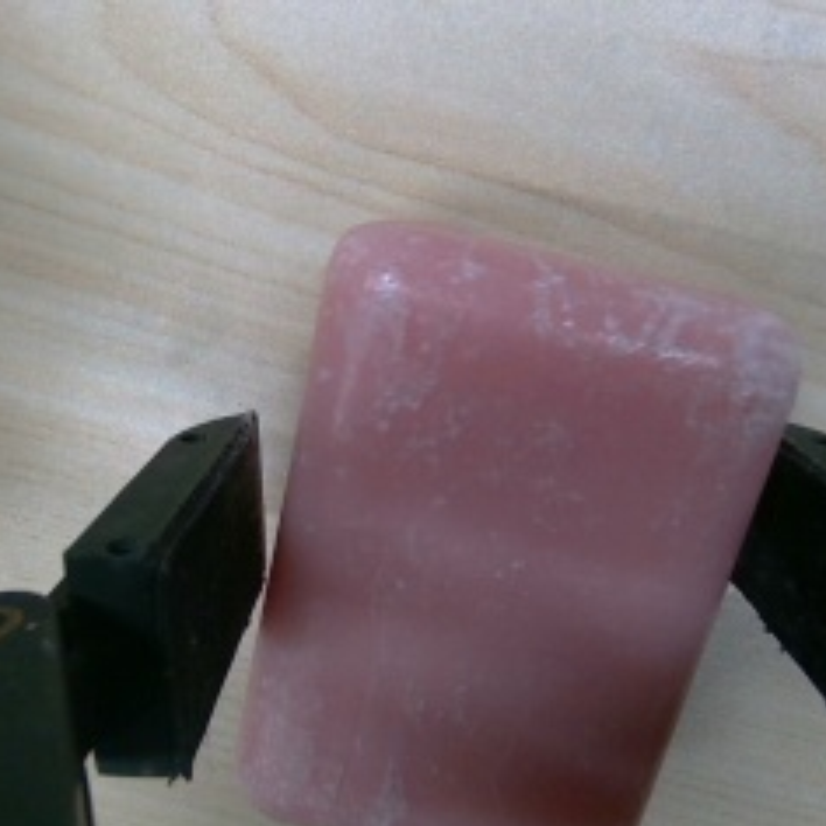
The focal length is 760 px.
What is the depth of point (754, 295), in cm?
10.6
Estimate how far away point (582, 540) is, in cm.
7.1
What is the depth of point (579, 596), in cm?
7.2
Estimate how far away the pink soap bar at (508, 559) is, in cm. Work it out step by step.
Real span ≈ 4.3 cm
Edge pixels: (285, 507), (714, 608)
Span in pixels = √((714 − 285)² + (608 − 507)²) = 441 px
Depth = focal length × real span / span in pixels = 760 × 4.3 / 441 = 7.4 cm
